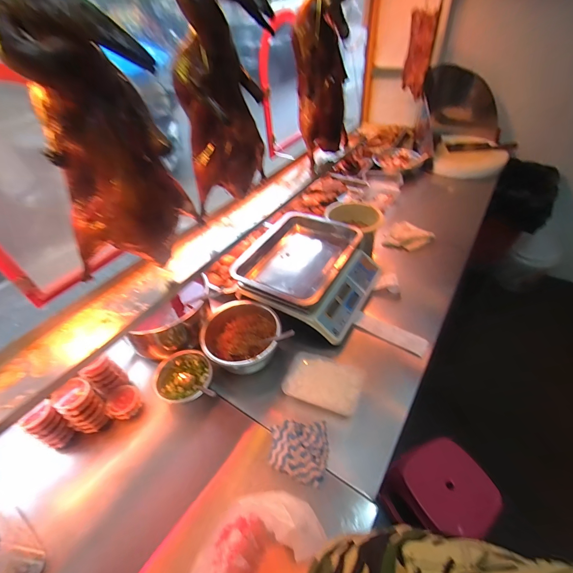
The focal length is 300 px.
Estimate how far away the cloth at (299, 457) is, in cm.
60.3
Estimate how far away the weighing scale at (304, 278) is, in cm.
89.7
